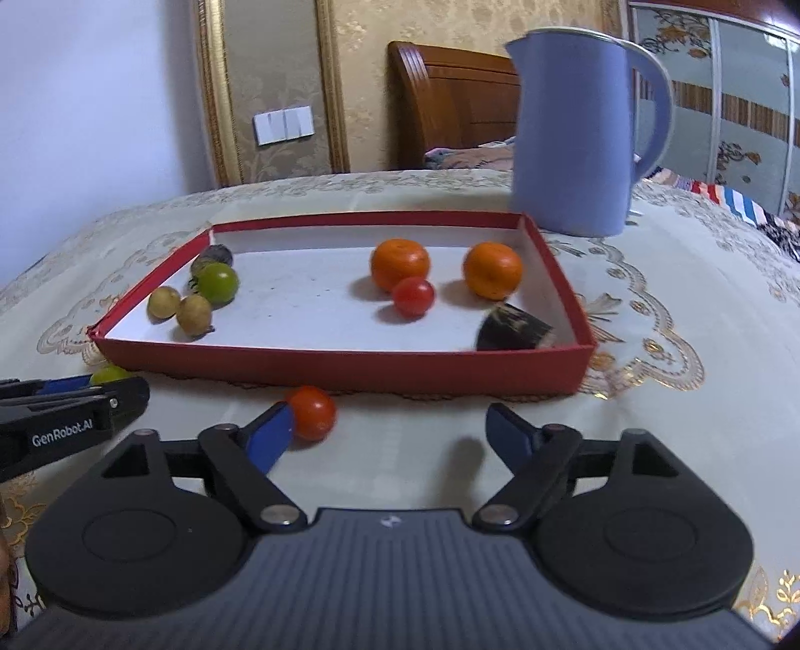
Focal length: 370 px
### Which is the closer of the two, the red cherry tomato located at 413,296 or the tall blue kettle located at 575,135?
red cherry tomato

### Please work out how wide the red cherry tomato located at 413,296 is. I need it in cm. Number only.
2.9

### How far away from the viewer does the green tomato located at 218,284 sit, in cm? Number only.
27.1

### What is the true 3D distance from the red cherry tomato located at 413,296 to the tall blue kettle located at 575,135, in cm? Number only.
26.3

